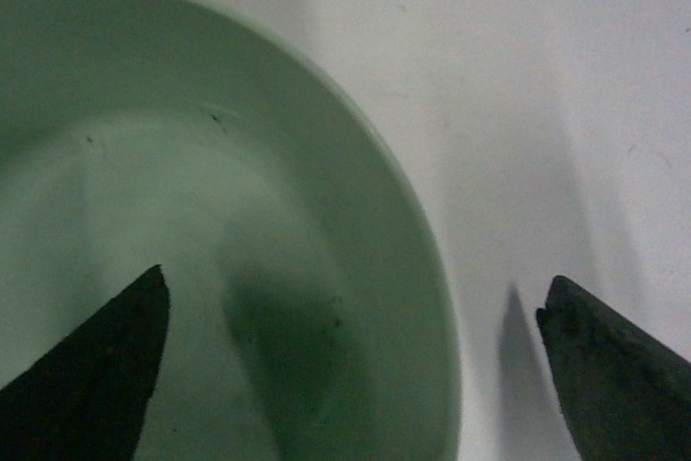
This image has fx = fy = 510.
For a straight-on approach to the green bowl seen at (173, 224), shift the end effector 4.1cm to the left and 0.1cm up.
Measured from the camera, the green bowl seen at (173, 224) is 11.8cm away.
